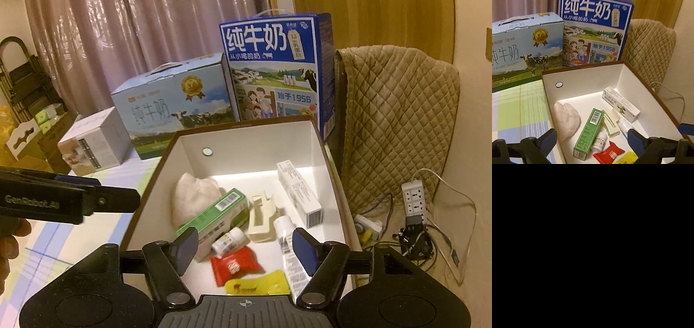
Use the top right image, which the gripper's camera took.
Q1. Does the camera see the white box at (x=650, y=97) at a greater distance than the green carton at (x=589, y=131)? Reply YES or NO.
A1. YES

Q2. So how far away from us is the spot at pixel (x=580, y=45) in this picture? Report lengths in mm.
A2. 493

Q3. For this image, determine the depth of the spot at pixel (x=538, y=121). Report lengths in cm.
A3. 35.7

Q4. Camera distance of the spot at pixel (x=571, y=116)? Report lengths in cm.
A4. 33.3

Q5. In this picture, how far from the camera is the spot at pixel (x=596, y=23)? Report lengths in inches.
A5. 17.2

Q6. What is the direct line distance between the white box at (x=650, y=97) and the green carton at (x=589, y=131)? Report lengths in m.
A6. 0.177

